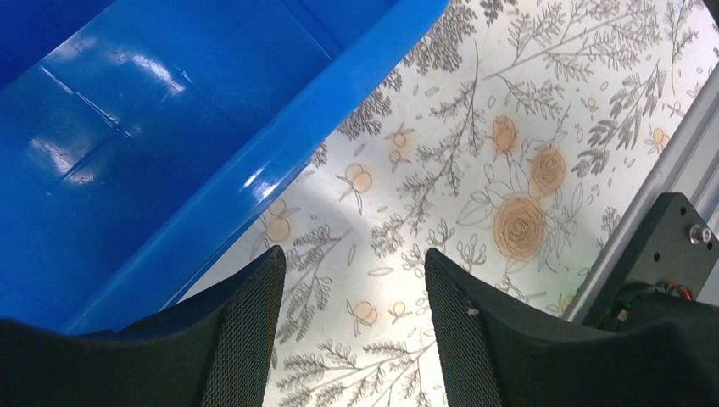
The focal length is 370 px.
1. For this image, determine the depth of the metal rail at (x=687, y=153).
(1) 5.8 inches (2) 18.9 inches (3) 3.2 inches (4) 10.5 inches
4
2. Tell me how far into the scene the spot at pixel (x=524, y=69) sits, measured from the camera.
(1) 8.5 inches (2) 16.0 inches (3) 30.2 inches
1
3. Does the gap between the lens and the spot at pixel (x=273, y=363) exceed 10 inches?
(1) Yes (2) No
2
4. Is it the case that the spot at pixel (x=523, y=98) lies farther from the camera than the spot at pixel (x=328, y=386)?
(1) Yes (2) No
1
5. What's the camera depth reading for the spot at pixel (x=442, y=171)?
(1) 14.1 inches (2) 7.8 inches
2
